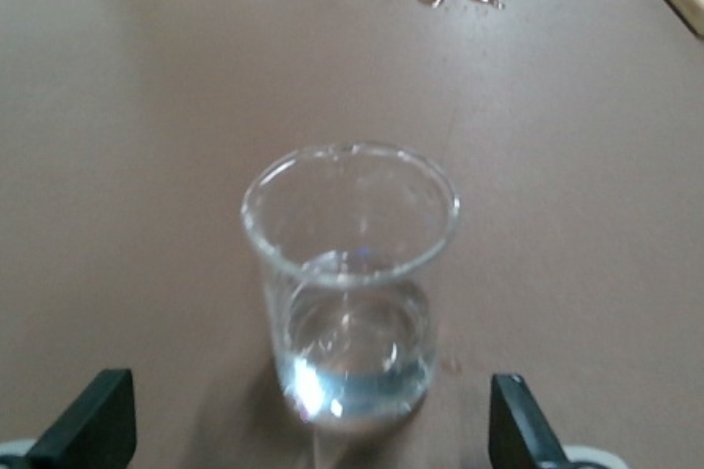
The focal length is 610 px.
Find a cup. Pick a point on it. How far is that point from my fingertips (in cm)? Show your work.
Where the fingertips would meet: at (317, 387), depth ≈ 16.4 cm
Cup: at (344, 221), depth ≈ 22.4 cm
Forward = object depth - fingertip depth = 22.4 - 16.4 = 6.0 cm
Right of the fingertips ≈ 0.6 cm
Down from the fingertips ≈ -3.9 cm
Total distance = √(forward² + right² + down²) = √(6.0² + 0.6² + (-3.9)²) = 7.2 cm
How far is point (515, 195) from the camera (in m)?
0.24
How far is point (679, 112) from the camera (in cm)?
28.9
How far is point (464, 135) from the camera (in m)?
0.27
